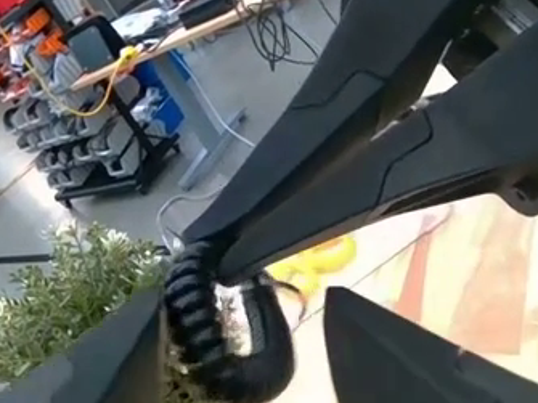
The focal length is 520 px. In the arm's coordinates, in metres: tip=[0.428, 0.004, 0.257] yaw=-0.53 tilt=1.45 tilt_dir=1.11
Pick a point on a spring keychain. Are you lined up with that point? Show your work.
Spring keychain: at (220, 339)
Spot straight below the gripper: (248, 313)
Error right in the picture ≈ -0.003 m
Error up in the picture ≈ -0.013 m
Picture right, in the arm's axes = (cos(yaw), sin(yaw)) = (cos(-0.53), sin(-0.53)) = (0.863, -0.506)
Picture up, in the arm's axes = (-sin(yaw), cos(yaw)) = (0.506, 0.863)
Move = error right × picture right + error up × picture up = -0.003 × (0.863, -0.506) + (-0.013) × (0.506, 0.863) = (-0.009, -0.010) m
Target = tip + move = (0.428, 0.004) + (-0.009, -0.010) = (0.419, -0.006) m
Length of the move = √((-0.009)² + (-0.010)²) = 0.013 m
Lined up (within 0.02 m)? 0.013 < 0.02, so yes
